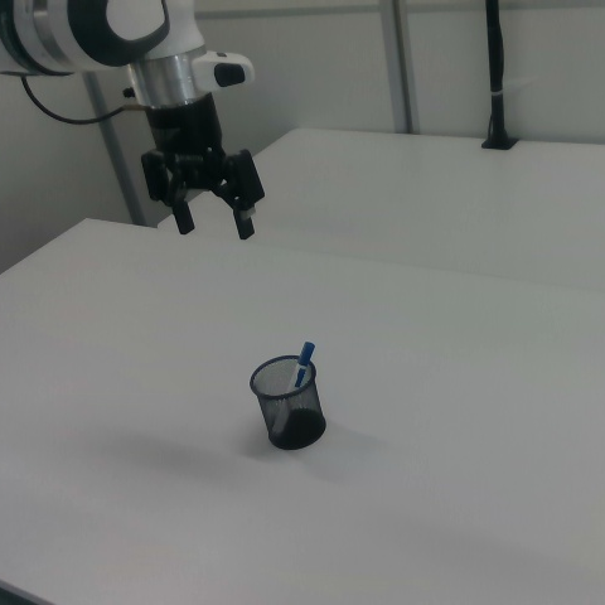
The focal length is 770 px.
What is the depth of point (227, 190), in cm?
87.4
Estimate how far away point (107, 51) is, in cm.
70.7
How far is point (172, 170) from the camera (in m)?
0.89
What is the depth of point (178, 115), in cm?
82.2
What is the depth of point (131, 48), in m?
0.72
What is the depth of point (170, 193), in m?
0.91
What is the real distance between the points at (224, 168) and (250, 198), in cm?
5.1
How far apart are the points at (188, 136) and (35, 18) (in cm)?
18.8
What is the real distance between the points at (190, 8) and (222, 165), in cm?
17.0
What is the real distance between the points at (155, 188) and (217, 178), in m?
0.10
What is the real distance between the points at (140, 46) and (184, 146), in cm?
13.1
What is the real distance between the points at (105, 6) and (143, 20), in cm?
4.2
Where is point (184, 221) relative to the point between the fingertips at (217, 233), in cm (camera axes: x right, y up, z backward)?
-4.3, 1.6, -1.0
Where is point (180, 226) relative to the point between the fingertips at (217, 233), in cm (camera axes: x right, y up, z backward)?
-4.6, 1.0, -0.6
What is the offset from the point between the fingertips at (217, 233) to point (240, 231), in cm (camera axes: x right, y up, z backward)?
3.4, 0.0, 3.4
